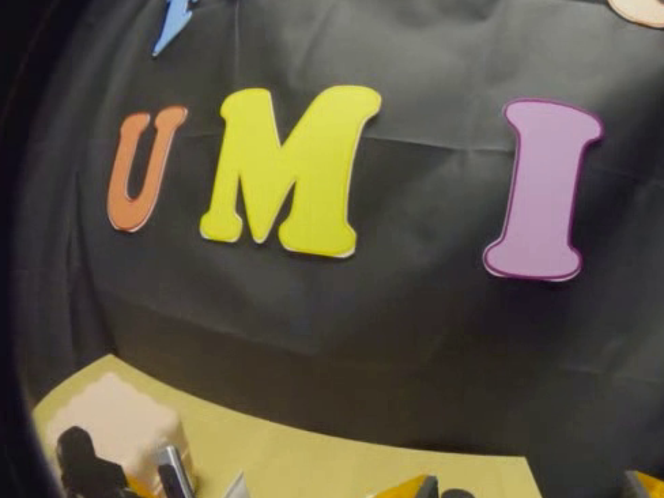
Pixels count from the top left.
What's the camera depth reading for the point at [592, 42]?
~25.5 inches.
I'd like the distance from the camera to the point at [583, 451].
~26.5 inches.
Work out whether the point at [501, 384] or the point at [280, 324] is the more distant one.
The point at [280, 324].
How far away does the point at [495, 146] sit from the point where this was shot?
~27.4 inches.
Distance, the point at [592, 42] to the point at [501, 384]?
~29.2 inches.
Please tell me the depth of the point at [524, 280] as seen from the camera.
~27.5 inches.
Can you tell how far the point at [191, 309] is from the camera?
~34.0 inches.
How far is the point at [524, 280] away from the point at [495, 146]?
~10.5 inches.
